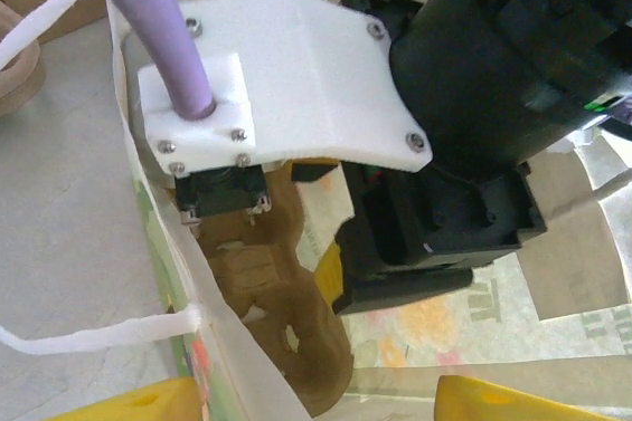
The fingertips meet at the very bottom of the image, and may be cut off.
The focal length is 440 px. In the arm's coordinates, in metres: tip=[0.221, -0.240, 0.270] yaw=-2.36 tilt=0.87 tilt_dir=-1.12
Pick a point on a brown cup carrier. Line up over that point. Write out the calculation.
Brown cup carrier: pixel (258, 273)
Where the gripper would land: (190, 397)
Error right in the image: about 0.035 m
Error up in the image: about 0.082 m
Image right, in the arm's axes = (cos(yaw), sin(yaw)) = (cos(-2.36), sin(-2.36)) = (-0.710, -0.704)
Image up, in the arm's axes = (-sin(yaw), cos(yaw)) = (0.704, -0.710)
Move = error right * image right + error up * image up = 0.035 * (-0.710, -0.704) + 0.082 * (0.704, -0.710) = (0.033, -0.083) m
Target = tip + move = (0.221, -0.240) + (0.033, -0.083) = (0.254, -0.323) m
Distance to move = sqrt(0.033^2 + (-0.083)^2) = 0.089 m
Lined up before moving (within 0.02 m)? 0.089 >= 0.02, so no
